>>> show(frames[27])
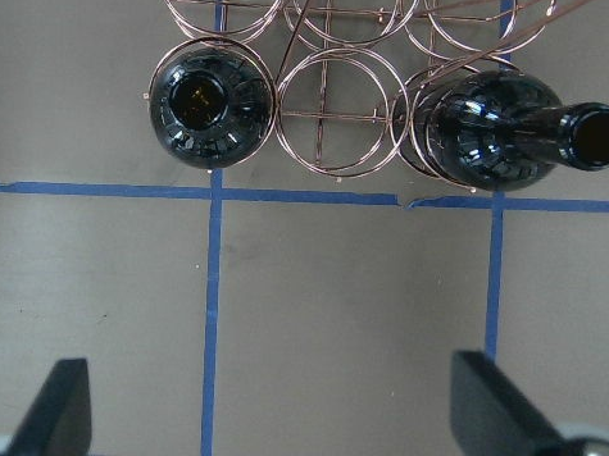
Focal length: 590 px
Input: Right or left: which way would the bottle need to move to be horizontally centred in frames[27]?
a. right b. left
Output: b
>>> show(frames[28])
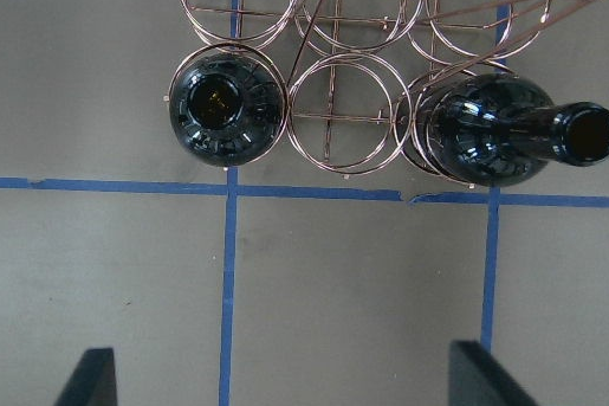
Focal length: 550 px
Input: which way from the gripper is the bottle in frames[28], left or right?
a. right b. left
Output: a
